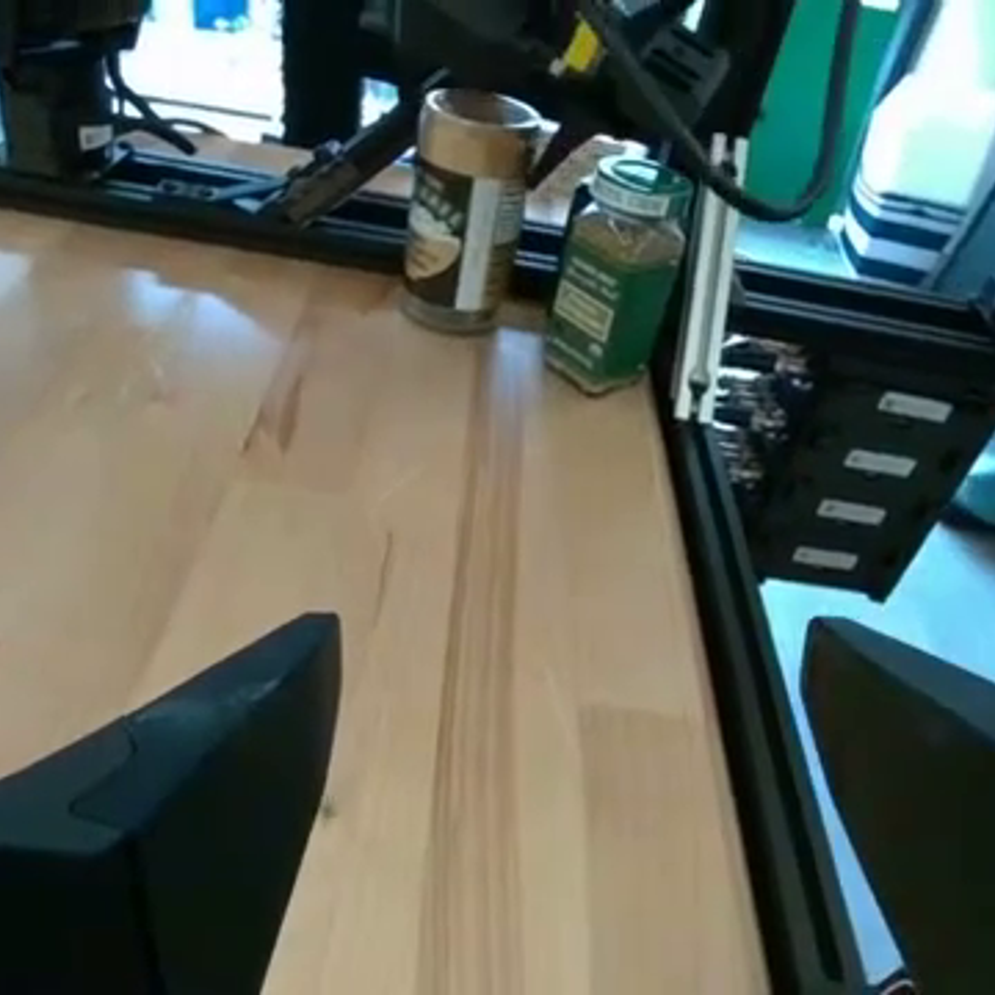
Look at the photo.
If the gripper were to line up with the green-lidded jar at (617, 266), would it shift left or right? Right.
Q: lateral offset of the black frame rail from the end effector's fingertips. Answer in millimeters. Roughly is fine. Right by 90 mm.
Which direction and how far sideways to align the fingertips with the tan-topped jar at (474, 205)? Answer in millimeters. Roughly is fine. Left by 19 mm.
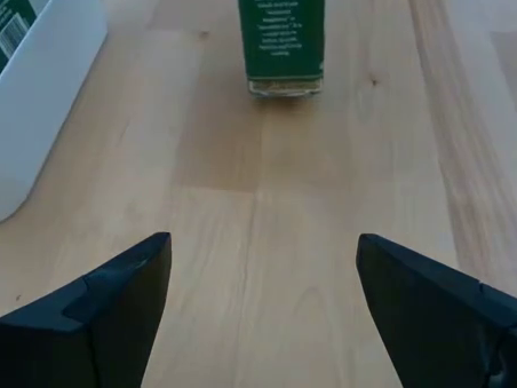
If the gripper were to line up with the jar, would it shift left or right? Right.
